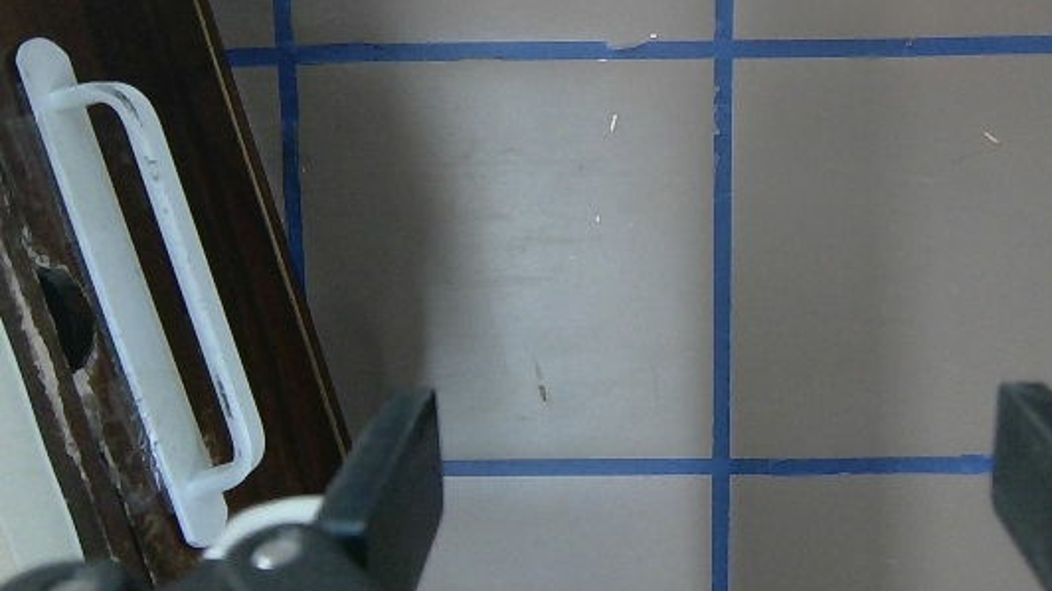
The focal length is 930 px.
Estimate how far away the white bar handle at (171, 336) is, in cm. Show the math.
Real size: about 16.2 cm
Opposite edges: (84, 83), (225, 489)
Size in the image = sqrt((225 - 84)^2 + (489 - 83)^2) = 430 px
Depth = focal length * real size / size in the image = 930 * 16.2 / 430 = 35.0 cm
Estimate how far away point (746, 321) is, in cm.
51.4
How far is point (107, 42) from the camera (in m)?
0.395
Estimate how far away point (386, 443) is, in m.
0.128
